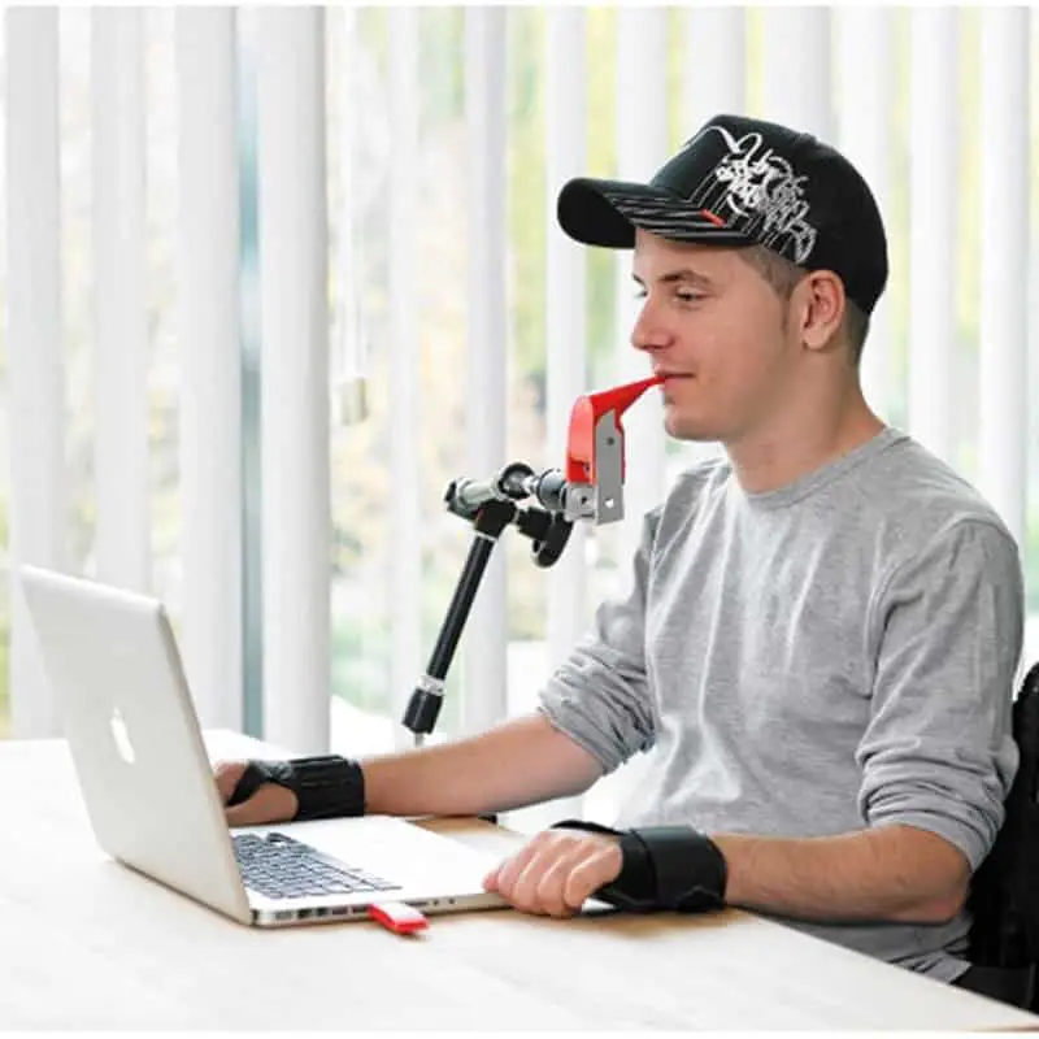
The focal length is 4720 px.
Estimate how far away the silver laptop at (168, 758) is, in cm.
358.6
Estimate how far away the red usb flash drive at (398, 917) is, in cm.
347.6
